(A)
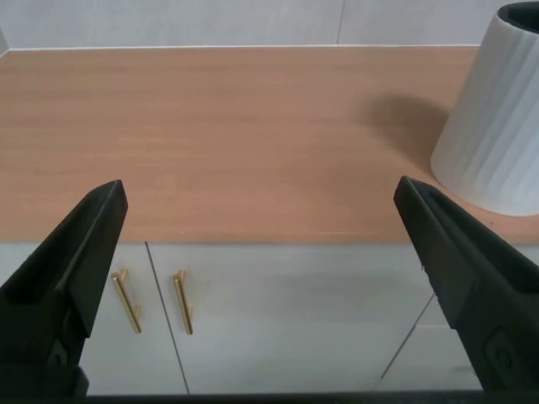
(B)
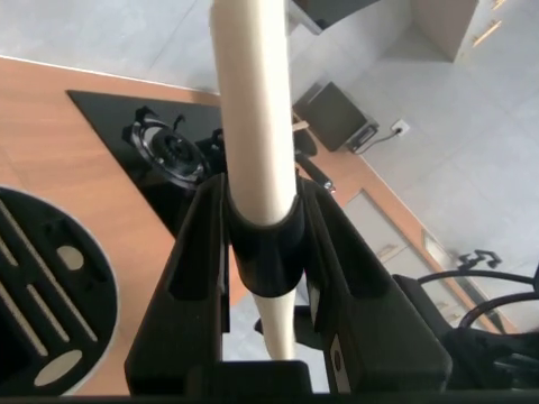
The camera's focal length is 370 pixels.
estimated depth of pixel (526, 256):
186.4 centimeters
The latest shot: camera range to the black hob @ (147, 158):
69.5 centimeters
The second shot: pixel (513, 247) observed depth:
187.8 centimeters
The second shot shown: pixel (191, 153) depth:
79.5 centimeters
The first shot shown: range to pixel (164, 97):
62.9 centimeters
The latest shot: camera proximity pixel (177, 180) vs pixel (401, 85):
pixel (177, 180)
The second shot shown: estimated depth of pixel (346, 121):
171.4 centimeters
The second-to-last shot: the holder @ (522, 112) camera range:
36.9 centimeters
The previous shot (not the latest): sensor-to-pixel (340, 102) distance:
64.0 centimeters
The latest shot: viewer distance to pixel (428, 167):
195.9 centimeters
